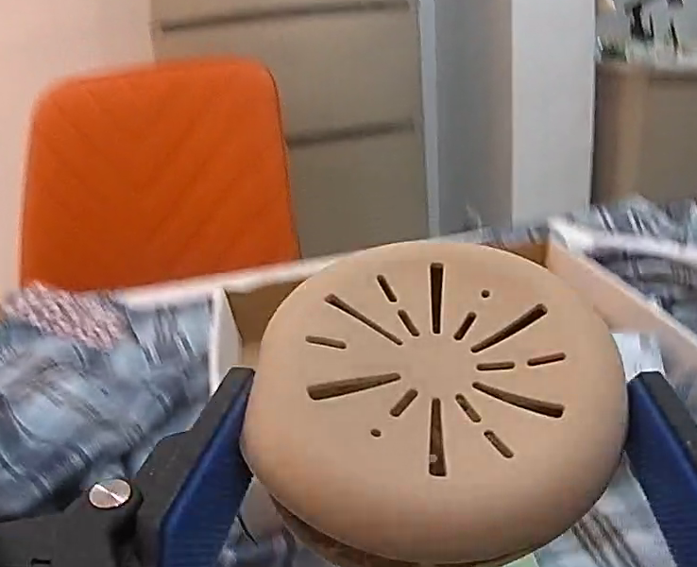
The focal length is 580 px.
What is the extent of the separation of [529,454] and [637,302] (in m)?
0.26

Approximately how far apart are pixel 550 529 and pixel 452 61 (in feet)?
5.20

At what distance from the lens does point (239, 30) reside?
980mm

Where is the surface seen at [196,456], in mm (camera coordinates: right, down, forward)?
(-25, 28, 89)

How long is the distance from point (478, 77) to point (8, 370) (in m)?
1.33

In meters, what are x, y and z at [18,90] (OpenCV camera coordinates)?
(-0.929, -0.491, 1.346)

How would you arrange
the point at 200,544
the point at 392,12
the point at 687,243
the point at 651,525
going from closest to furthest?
1. the point at 200,544
2. the point at 651,525
3. the point at 687,243
4. the point at 392,12

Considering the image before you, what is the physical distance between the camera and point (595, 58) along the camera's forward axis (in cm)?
132.9

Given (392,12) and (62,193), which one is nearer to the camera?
(62,193)

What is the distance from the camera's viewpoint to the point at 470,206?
1.59 metres

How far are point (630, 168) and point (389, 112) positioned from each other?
0.73m

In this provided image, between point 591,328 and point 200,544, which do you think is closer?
point 200,544

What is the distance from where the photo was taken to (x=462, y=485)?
88mm

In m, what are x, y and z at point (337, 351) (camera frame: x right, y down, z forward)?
(-0.002, 0.013, 0.112)

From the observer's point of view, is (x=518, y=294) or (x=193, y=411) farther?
(x=193, y=411)

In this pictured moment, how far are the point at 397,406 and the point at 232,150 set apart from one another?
1.880 feet

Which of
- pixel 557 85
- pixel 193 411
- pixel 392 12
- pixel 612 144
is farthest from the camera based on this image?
pixel 612 144

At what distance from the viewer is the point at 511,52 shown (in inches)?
47.43

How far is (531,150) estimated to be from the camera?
51.53 inches

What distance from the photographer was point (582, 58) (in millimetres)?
1239

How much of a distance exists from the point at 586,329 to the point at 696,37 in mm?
2250

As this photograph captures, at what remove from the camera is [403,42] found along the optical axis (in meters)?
1.06

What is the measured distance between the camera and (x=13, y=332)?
1.153 ft
